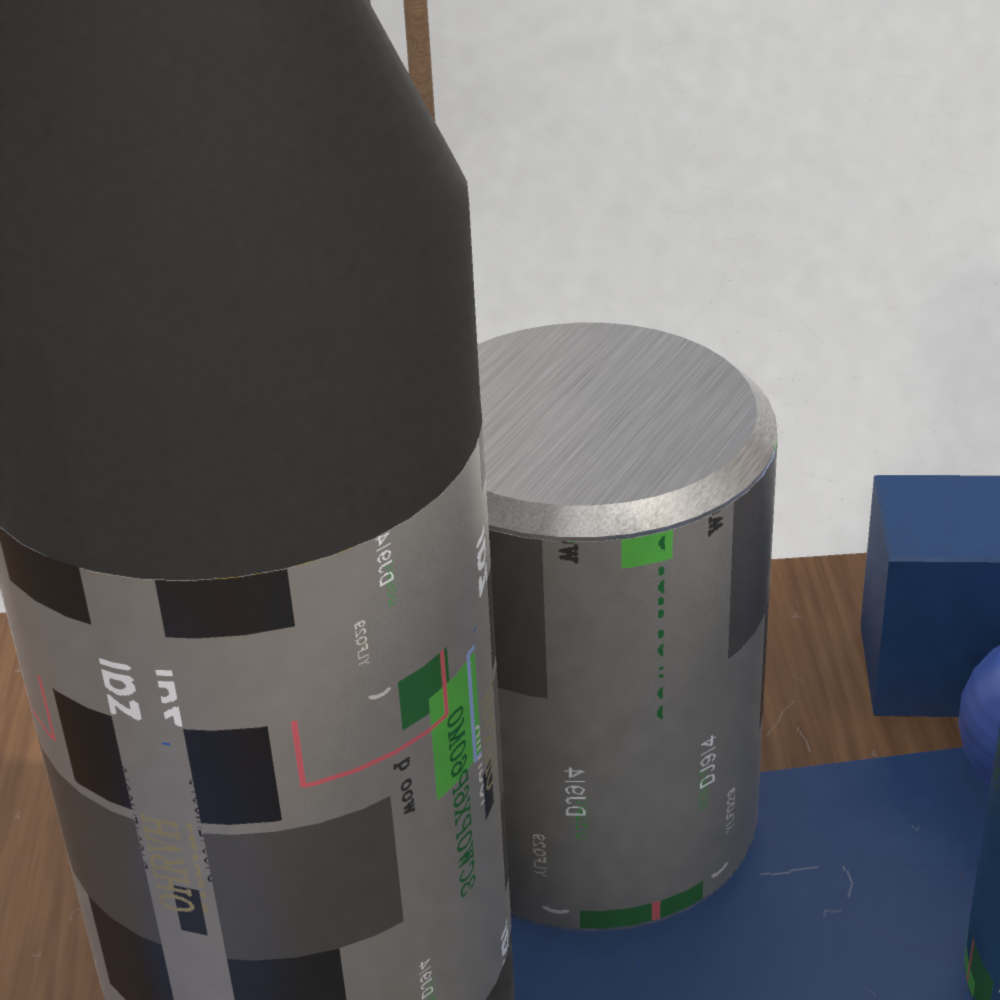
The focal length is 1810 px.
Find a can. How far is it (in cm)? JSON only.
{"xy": [626, 616], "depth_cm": 33.1}
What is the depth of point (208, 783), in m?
0.263
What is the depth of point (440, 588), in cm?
26.4
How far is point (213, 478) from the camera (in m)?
0.233
